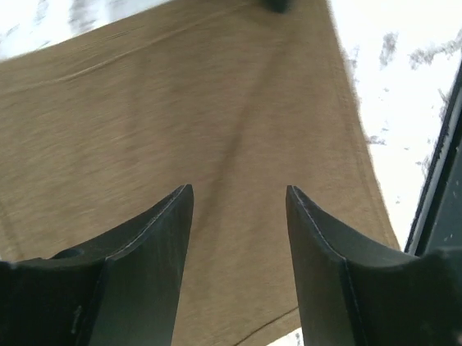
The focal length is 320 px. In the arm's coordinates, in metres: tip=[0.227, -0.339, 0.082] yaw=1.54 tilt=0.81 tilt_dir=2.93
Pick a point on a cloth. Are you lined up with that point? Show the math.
Cloth: at (219, 93)
Spot straight below the gripper: (224, 173)
Gap right in the picture ≈ -0.003 m
Gap up in the picture ≈ 0.052 m
Picture right, in the arm's axes = (cos(yaw), sin(yaw)) = (cos(1.54), sin(1.54)) = (0.031, 1.000)
Picture up, in the arm's axes = (-sin(yaw), cos(yaw)) = (-1.000, 0.031)
Move = gap right * picture right + gap up * picture up = -0.003 * (0.031, 1.000) + 0.052 * (-1.000, 0.031) = (-0.052, -0.001) m
New position = tip + move = (0.227, -0.339) + (-0.052, -0.001) = (0.175, -0.340) m
Length of the move = sqrt((-0.052)^2 + (-0.001)^2) = 0.052 m
Lined up (within 0.02 m)? 0.052 >= 0.02, so no
